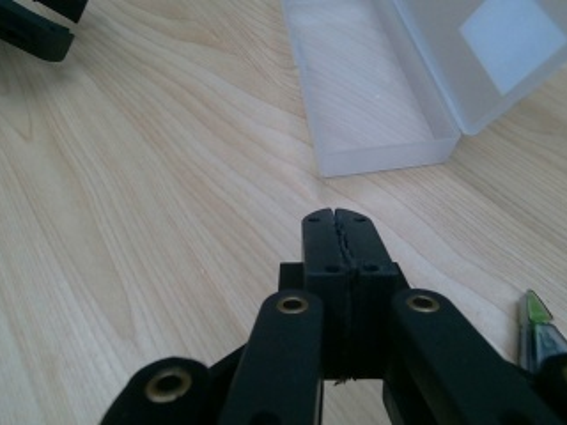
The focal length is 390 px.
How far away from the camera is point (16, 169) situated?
0.21 m

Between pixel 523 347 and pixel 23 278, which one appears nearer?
pixel 523 347

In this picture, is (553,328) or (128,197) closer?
(553,328)

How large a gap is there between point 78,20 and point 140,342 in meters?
0.23

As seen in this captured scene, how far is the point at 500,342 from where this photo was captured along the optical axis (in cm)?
14.9

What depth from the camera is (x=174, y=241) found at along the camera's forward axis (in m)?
0.18

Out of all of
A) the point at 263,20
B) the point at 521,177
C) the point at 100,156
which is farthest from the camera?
the point at 263,20

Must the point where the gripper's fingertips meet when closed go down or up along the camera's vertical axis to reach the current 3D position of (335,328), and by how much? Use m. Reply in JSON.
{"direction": "down", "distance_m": 0.017}

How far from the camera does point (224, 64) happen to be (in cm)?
25.3

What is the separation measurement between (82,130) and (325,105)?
14.1cm

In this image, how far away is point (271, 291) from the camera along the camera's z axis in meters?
0.17

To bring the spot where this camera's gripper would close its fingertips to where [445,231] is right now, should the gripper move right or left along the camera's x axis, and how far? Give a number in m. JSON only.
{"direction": "right", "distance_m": 0.062}

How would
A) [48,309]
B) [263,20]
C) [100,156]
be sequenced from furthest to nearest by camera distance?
[263,20] > [100,156] > [48,309]

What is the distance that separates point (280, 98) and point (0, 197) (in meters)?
0.16

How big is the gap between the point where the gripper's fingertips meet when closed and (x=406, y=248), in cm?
7.6

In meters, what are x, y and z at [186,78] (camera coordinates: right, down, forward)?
(-0.061, -0.085, 0.247)

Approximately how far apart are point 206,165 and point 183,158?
0.046ft

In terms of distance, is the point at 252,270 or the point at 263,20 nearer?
the point at 252,270

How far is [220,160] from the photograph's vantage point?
208 mm

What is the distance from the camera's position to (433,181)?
0.19 meters

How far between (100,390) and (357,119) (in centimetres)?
18.0

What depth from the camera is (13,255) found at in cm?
18.3

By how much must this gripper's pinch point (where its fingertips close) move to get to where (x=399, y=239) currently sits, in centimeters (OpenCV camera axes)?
(4.0, 0.6, 6.5)

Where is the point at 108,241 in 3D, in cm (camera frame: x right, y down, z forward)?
(-8.2, 1.4, 18.4)

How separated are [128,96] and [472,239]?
8.33 inches

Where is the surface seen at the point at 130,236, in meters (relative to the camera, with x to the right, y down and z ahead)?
(-0.072, 0.011, 0.185)

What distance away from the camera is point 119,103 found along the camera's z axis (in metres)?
0.24
